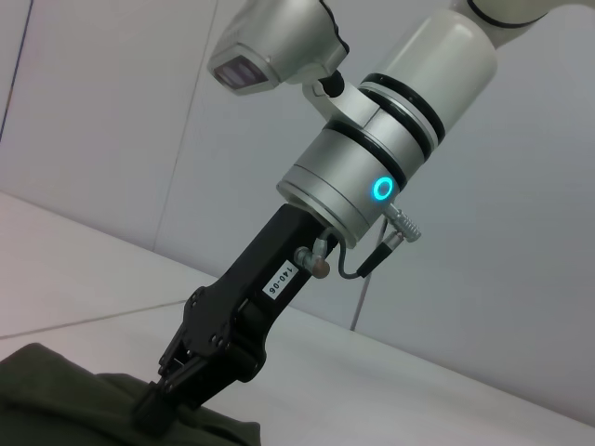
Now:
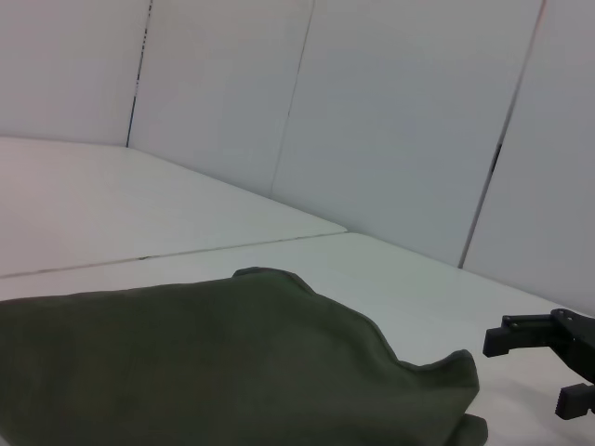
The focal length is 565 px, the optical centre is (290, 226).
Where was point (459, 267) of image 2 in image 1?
[351, 329]
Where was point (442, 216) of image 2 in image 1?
[335, 276]
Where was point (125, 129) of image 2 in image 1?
out of view
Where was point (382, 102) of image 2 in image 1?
[275, 156]
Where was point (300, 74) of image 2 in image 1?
[190, 121]
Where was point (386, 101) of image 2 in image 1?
[279, 155]
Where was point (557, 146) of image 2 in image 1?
[445, 210]
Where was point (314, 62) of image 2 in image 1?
[205, 110]
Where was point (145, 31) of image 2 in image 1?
[15, 62]
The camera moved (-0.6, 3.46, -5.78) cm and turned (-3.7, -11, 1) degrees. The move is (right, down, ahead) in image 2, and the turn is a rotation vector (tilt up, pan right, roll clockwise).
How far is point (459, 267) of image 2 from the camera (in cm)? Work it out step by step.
In image 1: (351, 329)
Lens distortion: small
With the camera's turn undone = (351, 329) rotated by (3.7, 11, -1) degrees = (465, 293)
Parallax in y = 293 - 267 = 26 px
Pixels from centre = 293 - 226 = 67 px
Depth = (focal length × move down - pixels from centre × move ahead) / parallax = (565 × 3.46 - 67 × (-5.78)) / 26 = (1954.9 - (-387.26)) / 26 = 2342.16 / 26 = 90.1 cm
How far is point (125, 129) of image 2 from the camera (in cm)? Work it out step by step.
In image 1: out of view, so can't triangulate
Depth ≈ 121.9 cm
